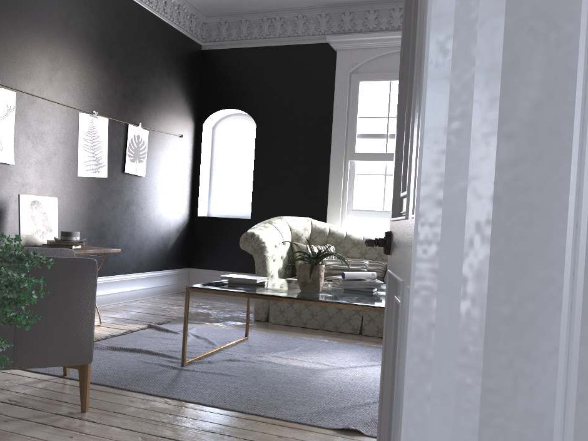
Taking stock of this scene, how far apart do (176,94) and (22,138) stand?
2733 millimetres

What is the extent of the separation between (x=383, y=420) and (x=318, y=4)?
21.2 feet

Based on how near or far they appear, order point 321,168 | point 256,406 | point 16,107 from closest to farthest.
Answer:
point 256,406, point 16,107, point 321,168

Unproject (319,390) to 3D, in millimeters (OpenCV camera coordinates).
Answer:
(159, 1064, 3462)

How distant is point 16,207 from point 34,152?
0.55 metres

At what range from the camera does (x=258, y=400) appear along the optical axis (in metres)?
3.19

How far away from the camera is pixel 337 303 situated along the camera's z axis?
347 cm

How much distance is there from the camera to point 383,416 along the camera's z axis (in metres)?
1.76

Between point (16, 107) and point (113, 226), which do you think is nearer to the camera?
point (16, 107)

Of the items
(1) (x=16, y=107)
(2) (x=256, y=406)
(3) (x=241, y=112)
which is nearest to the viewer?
(2) (x=256, y=406)

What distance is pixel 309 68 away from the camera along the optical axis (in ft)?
24.4

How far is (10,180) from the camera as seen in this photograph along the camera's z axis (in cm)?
493

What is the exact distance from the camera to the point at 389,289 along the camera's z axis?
1768 millimetres

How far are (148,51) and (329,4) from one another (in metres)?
2.39

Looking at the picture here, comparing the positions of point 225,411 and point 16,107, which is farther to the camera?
point 16,107

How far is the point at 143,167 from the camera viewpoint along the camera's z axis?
22.2 ft

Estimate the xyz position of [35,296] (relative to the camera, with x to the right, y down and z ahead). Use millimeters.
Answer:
(-1117, 331, 2384)

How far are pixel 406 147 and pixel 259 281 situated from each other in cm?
256

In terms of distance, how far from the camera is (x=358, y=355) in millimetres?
4479

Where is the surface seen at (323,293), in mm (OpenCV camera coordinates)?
(205, 511, 3893)

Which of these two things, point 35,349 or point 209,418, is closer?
point 35,349

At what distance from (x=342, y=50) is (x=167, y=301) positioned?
386cm

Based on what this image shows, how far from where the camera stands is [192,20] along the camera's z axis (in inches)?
299
